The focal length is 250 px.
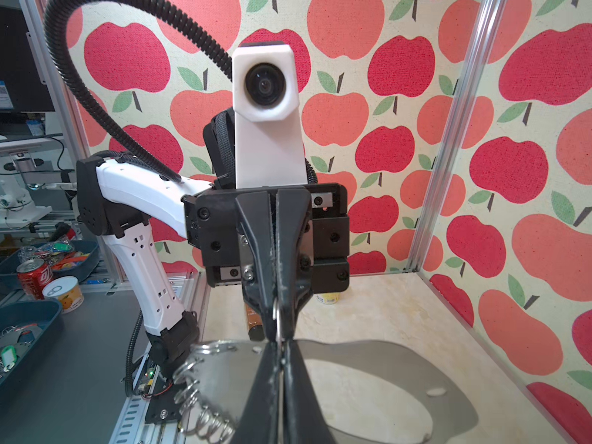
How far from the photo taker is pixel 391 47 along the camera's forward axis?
25.07 inches

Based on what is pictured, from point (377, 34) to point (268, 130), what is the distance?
644 mm

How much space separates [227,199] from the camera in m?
0.150

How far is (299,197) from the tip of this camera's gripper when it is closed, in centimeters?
7.7

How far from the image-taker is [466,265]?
2.495 ft

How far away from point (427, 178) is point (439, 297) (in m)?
0.352

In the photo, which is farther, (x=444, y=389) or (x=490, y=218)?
(x=490, y=218)

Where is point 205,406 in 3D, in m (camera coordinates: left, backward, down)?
(0.181, -0.494, 0.339)

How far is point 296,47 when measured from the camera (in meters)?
0.596

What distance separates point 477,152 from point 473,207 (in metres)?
0.142

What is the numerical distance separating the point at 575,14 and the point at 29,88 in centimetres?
127.1

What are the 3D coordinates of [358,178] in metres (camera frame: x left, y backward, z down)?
(-0.192, -0.785, -0.128)

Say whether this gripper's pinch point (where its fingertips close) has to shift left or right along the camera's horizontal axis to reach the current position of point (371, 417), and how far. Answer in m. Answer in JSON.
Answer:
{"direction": "right", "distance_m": 0.153}

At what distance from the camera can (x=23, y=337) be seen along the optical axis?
0.575m

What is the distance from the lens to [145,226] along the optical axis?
0.425 metres

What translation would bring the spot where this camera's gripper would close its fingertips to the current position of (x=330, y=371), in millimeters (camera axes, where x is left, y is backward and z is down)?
(-82, -489, 270)

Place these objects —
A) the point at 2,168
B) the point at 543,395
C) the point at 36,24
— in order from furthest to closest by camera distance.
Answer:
the point at 2,168, the point at 543,395, the point at 36,24

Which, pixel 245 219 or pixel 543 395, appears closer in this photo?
pixel 245 219

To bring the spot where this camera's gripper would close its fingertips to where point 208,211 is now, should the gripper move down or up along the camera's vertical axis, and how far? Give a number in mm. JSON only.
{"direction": "up", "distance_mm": 53}

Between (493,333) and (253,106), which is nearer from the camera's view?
(253,106)

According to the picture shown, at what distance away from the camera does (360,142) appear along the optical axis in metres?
0.734

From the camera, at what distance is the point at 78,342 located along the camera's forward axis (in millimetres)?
589

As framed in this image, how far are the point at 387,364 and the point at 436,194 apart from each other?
1.677 ft

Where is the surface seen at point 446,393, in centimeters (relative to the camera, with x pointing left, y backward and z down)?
(-31.7, -56.8, 34.2)

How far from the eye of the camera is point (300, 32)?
58.4 cm

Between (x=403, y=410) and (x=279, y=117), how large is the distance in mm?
611

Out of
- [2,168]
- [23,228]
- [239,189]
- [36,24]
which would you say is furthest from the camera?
[23,228]
